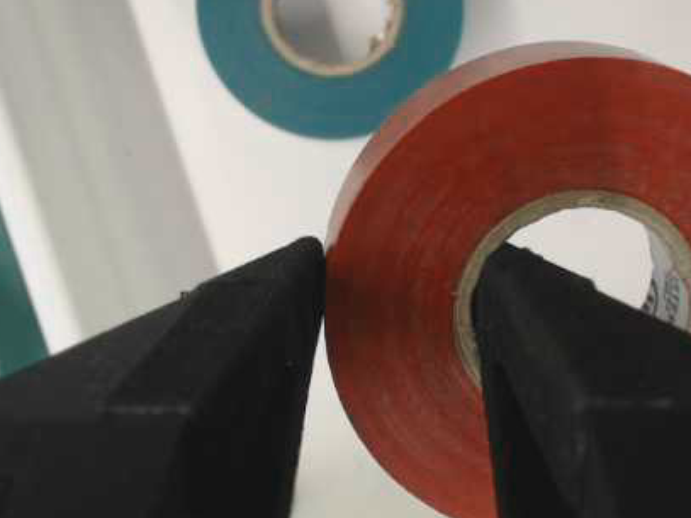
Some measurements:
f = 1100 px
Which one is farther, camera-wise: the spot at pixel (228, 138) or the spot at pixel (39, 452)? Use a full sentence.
Ranking the spot at pixel (228, 138) and the spot at pixel (39, 452) by depth, the farther comes out as the spot at pixel (228, 138).
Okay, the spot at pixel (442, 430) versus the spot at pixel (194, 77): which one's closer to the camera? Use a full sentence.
Of the two, the spot at pixel (442, 430) and the spot at pixel (194, 77), the one nearest the camera is the spot at pixel (442, 430).
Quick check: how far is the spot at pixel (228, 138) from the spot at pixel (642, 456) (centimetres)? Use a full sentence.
The 3D distance between the spot at pixel (228, 138) and the spot at pixel (642, 456) comes to 24.0 cm.
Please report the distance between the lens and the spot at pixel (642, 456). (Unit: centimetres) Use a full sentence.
The z-distance from the camera to the spot at pixel (642, 456) is 8.2 cm.
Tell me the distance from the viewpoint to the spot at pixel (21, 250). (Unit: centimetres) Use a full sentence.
Measured from the camera, the spot at pixel (21, 250) is 27.0 cm away.
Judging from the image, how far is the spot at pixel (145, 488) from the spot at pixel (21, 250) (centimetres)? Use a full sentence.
distance from the spot at pixel (145, 488) to the spot at pixel (21, 250) is roughly 19.9 cm
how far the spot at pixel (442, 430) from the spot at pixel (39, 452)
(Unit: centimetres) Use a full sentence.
The distance from the spot at pixel (442, 430) to the spot at pixel (39, 452) is 7.6 cm.
